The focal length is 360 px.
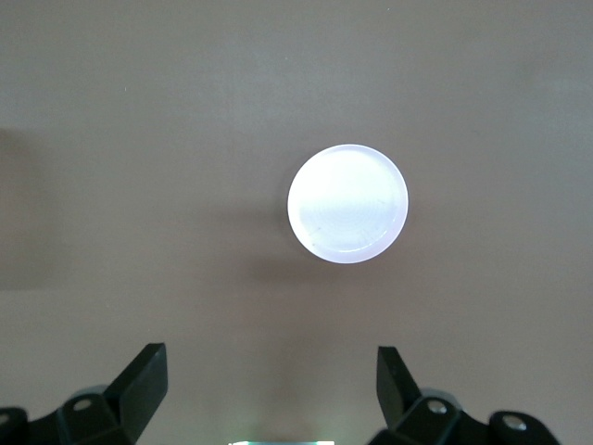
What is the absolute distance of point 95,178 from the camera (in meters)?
0.552

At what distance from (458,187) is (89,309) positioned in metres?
0.637

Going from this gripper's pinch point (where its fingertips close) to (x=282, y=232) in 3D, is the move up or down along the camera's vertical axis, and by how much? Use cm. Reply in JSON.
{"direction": "up", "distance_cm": 4.6}

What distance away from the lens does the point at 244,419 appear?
646 millimetres

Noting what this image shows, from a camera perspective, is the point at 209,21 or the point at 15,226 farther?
the point at 15,226

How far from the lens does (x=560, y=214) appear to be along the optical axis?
0.576 metres

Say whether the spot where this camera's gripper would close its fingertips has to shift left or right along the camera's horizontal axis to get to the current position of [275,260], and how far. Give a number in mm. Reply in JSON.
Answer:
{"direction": "left", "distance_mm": 27}

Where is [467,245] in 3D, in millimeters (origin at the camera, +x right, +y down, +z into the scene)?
(276, 35, 584)

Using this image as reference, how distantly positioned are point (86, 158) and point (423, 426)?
596 mm

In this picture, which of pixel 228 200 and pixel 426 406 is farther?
pixel 228 200

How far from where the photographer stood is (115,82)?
0.523 metres

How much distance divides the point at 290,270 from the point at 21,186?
44.0cm

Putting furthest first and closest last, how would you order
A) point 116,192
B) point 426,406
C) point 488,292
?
point 488,292 → point 116,192 → point 426,406

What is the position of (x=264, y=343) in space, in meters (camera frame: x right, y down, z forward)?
(-0.059, 0.206, 0.616)

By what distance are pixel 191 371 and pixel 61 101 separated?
1.574ft

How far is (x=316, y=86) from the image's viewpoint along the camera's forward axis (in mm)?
529

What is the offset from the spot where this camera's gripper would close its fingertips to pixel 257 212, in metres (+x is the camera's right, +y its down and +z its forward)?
(-0.055, -0.077, 0.404)

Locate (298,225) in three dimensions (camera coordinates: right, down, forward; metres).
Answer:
(0.000, 0.003, 0.563)

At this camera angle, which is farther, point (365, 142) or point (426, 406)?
point (365, 142)

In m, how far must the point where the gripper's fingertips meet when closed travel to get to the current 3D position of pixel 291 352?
0.484

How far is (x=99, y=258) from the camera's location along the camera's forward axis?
58.0 cm

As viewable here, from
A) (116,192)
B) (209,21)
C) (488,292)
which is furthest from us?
(488,292)

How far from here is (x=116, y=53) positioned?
0.515m

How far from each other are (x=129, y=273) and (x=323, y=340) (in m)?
0.344

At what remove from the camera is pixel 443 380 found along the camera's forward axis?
0.634 m

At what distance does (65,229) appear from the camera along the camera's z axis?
56.8 cm

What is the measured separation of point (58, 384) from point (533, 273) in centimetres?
84.1
